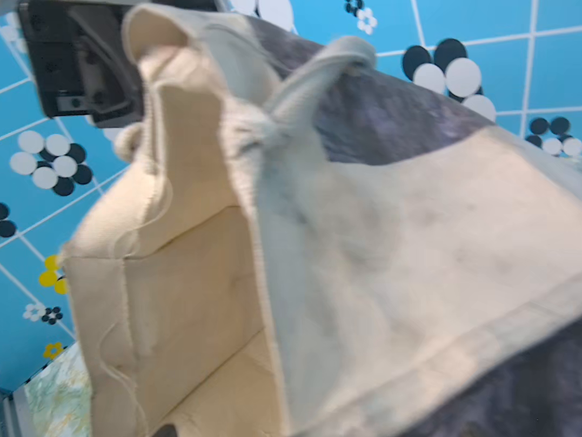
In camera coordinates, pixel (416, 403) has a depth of 4.4 in.
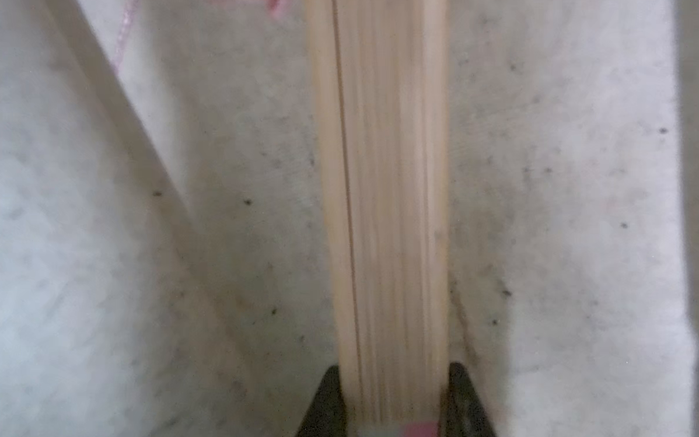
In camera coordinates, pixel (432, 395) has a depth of 3.2 in.
